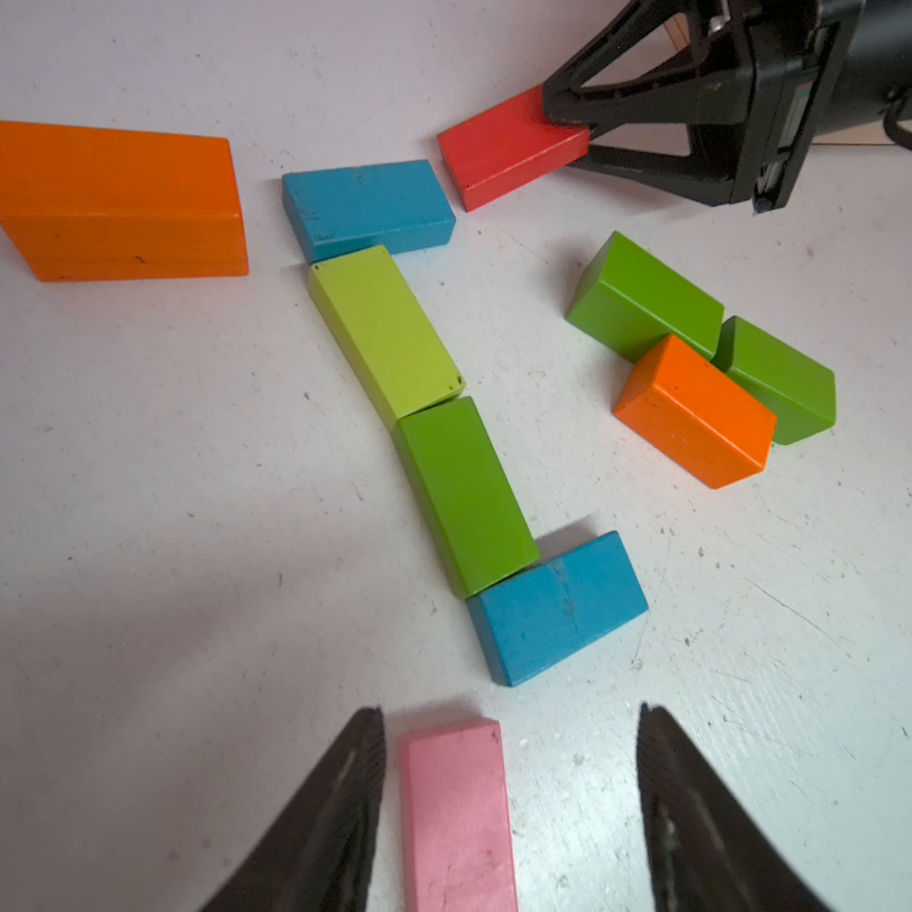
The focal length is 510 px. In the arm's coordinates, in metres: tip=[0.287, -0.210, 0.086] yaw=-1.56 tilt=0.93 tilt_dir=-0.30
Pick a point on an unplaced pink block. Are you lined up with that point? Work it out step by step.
Unplaced pink block: pixel (458, 814)
Where the gripper would land if lowered vertically: (416, 713)
Error right in the image ~ 0.010 m
Error up in the image ~ -0.023 m
Image right, in the arm's axes = (cos(yaw), sin(yaw)) = (cos(-1.56), sin(-1.56)) = (0.011, -1.000)
Image up, in the arm's axes = (-sin(yaw), cos(yaw)) = (1.000, 0.011)
Move = error right * image right + error up * image up = 0.010 * (0.011, -1.000) + (-0.023) * (1.000, 0.011) = (-0.023, -0.010) m
Goal = tip + move = (0.287, -0.210) + (-0.023, -0.010) = (0.264, -0.220) m
Length of the move = sqrt((-0.023)**2 + (-0.010)**2) = 0.025 m
Lined up (within 0.02 m)? 0.025 >= 0.02, so no
